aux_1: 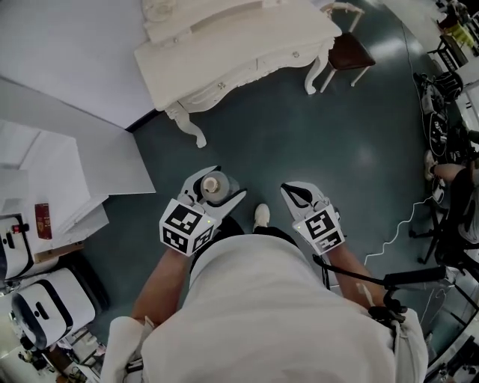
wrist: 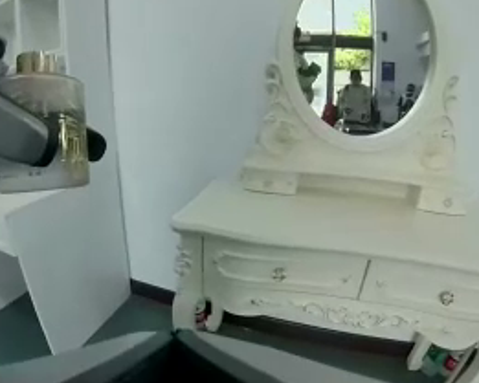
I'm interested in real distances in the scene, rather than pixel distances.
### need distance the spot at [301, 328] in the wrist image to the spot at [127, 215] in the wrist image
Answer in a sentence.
The real-world distance between the spot at [301, 328] in the wrist image and the spot at [127, 215] in the wrist image is approximately 37.8 inches.

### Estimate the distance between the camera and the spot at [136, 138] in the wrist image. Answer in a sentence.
The depth of the spot at [136, 138] in the wrist image is 44.1 inches.

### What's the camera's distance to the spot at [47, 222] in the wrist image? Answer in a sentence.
The spot at [47, 222] in the wrist image lies at roughly 32.0 inches from the camera.

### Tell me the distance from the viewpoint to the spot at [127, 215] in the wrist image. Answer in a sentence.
The spot at [127, 215] in the wrist image sits 49.4 inches from the camera.

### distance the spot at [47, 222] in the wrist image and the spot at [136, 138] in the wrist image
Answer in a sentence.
The direct distance between the spot at [47, 222] in the wrist image and the spot at [136, 138] in the wrist image works out to 20.2 inches.

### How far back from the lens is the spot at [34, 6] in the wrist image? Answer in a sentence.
The distance from the camera to the spot at [34, 6] in the wrist image is 32.6 inches.

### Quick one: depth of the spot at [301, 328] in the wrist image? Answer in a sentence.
Relative to the camera, the spot at [301, 328] in the wrist image sits at a depth of 45.5 inches.

